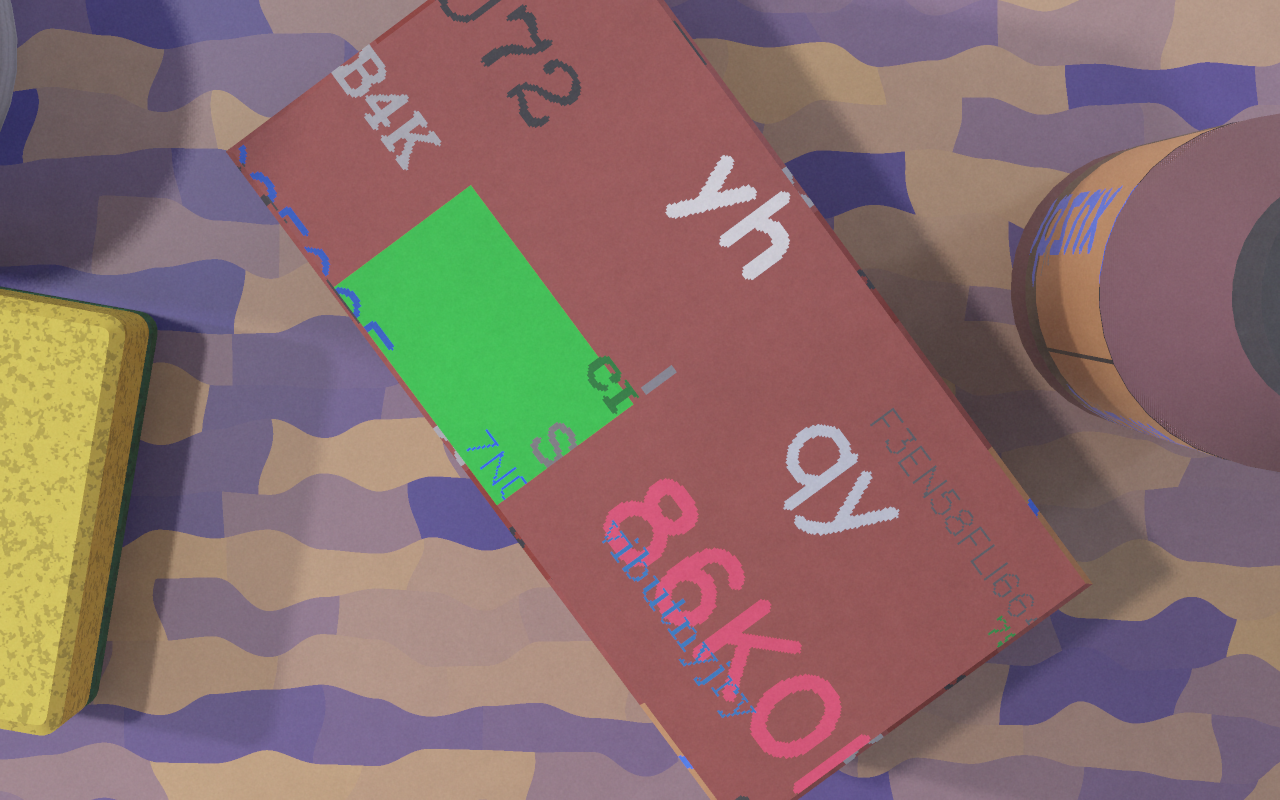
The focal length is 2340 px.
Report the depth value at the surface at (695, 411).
Roughly 314 mm
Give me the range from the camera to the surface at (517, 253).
Roughly 313 mm
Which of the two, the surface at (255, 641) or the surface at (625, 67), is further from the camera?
The surface at (255, 641)
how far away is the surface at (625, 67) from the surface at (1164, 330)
Roughly 79 mm
